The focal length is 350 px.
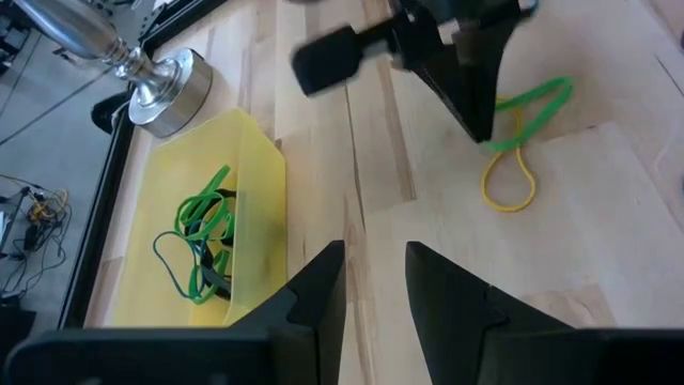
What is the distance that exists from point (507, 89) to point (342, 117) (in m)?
0.141

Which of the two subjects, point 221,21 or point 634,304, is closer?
point 634,304

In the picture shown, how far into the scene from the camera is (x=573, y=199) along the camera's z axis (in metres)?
0.205

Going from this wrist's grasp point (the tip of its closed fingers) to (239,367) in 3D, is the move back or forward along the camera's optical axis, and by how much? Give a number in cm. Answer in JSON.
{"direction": "back", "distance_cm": 7.4}

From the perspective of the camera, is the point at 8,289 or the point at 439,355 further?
the point at 8,289

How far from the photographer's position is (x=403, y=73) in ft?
1.009

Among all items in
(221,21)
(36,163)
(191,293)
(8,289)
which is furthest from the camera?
(36,163)

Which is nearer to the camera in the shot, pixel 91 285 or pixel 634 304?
pixel 634 304

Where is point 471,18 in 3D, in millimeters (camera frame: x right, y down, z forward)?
(72, -100, 195)

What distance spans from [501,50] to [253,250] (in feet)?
0.681

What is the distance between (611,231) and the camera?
18.9 cm

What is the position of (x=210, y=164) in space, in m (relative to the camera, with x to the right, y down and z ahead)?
(-0.142, -0.033, 0.362)

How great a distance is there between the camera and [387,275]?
0.242 meters

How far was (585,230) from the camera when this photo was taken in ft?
0.641

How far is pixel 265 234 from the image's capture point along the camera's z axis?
274 mm

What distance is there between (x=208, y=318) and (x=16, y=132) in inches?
186.55

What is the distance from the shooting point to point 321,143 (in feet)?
1.059

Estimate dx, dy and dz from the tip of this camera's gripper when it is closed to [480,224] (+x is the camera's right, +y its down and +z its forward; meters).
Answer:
(0.078, -0.001, 0.116)

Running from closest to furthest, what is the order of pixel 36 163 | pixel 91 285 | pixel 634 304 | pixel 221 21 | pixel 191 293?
pixel 634 304, pixel 191 293, pixel 91 285, pixel 221 21, pixel 36 163

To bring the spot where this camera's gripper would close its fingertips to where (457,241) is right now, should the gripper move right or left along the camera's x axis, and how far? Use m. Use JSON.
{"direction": "right", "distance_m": 0.064}

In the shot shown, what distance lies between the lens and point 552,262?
19.7 cm

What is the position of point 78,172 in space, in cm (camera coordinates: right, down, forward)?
(-201.1, -17.4, 258.4)

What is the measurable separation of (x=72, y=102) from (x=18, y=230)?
136.6cm

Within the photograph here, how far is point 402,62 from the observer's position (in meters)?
0.194

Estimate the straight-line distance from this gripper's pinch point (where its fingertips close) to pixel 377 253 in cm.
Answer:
14.5

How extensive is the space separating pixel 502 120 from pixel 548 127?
0.099 feet

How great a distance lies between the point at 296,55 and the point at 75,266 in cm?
41.1
